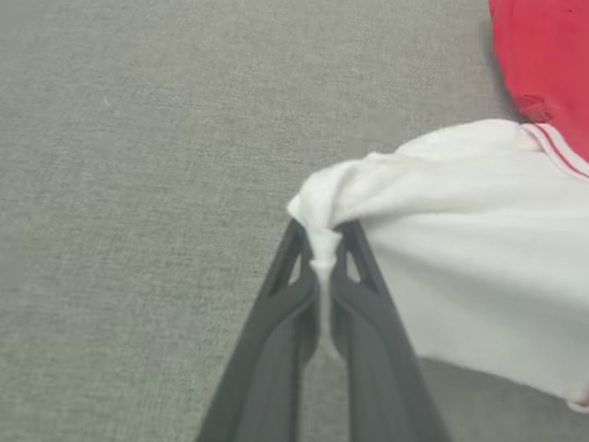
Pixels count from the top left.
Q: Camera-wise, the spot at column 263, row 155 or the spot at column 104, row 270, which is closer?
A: the spot at column 104, row 270
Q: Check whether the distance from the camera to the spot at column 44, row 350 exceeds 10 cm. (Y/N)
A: Y
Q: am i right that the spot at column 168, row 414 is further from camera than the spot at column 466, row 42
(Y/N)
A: N
